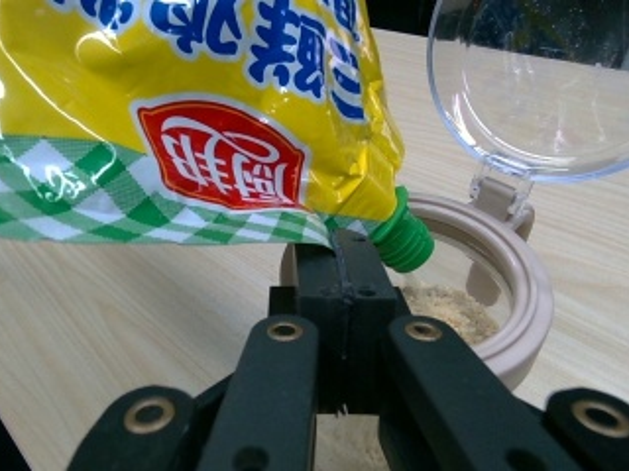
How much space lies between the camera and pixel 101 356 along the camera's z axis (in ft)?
0.718

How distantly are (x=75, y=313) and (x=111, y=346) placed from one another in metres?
0.038

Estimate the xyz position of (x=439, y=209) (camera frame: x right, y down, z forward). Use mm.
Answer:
(44, -9, 154)

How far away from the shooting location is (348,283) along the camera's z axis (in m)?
0.084

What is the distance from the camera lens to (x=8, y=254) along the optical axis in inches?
11.01

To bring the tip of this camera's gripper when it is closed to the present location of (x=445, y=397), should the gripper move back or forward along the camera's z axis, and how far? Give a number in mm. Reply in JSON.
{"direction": "back", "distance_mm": 56}

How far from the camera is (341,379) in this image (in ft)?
0.269

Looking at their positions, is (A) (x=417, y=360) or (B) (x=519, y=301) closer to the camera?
(A) (x=417, y=360)

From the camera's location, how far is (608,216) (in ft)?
0.959

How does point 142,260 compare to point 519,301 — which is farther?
point 142,260

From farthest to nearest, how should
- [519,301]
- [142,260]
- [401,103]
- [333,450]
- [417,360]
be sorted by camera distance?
1. [401,103]
2. [142,260]
3. [333,450]
4. [519,301]
5. [417,360]

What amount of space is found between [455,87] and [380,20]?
171.0 centimetres

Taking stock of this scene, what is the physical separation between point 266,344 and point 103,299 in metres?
0.217

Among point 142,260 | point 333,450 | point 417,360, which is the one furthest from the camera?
point 142,260

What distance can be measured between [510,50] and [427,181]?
18.7 centimetres

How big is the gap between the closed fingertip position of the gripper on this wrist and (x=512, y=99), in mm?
89

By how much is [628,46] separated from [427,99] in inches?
12.84

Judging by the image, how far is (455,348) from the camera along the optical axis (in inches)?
2.67

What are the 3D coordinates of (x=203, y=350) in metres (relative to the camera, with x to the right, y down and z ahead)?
(-0.058, 0.060, 0.221)

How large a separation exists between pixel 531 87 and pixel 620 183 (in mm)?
232

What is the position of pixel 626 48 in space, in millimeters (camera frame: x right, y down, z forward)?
(87, -53, 124)

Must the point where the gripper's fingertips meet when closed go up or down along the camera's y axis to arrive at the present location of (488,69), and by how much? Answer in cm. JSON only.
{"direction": "up", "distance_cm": 6.3}

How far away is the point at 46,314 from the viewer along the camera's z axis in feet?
0.786

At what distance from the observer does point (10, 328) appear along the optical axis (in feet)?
0.764

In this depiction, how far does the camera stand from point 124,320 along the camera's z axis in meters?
0.236

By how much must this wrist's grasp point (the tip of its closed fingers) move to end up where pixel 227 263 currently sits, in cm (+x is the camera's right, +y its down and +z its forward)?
(-5.8, 1.2, 15.5)

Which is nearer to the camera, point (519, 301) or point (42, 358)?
point (519, 301)
